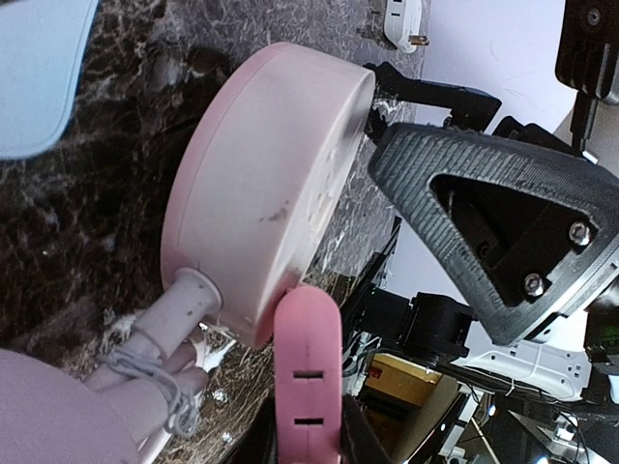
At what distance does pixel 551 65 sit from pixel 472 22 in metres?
0.14

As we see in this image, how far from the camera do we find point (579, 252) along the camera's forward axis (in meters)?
0.07

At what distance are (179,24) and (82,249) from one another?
0.07 m

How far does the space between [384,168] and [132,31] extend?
7.4cm

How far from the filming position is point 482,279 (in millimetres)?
85

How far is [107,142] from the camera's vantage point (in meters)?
0.07

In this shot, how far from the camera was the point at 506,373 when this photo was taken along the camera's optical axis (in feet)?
1.09

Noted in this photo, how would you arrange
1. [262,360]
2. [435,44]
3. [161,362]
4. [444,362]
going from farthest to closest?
[435,44]
[444,362]
[262,360]
[161,362]

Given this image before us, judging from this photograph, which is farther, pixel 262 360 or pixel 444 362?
pixel 444 362

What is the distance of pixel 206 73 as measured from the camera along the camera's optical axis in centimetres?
9.7

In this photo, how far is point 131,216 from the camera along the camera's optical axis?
0.292ft

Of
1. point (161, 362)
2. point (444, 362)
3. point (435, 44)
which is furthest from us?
point (435, 44)

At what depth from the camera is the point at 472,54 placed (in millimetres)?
412

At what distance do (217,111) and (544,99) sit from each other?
1.767 feet

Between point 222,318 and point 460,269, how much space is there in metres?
0.07

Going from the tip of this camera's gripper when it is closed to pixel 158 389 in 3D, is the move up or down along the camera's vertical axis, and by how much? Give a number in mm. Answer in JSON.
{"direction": "up", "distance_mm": 21}

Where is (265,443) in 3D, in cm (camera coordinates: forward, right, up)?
(6.6, -0.8, -4.9)

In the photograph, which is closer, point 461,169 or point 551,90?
point 461,169

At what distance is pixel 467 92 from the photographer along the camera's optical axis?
129mm

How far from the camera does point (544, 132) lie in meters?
0.10

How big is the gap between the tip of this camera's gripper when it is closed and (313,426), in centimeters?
2.2

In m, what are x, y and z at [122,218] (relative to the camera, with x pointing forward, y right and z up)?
(0.087, -0.052, 0.004)

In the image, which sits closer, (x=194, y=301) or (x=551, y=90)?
(x=194, y=301)

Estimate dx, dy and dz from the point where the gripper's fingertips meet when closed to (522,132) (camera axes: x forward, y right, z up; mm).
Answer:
(23, 92, 97)

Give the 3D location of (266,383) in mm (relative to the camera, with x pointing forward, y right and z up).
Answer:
(234, -26, -114)

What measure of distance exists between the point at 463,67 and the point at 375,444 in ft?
1.73

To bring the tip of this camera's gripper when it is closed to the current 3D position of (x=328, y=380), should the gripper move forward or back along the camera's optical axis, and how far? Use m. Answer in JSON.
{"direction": "back", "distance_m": 0.021}
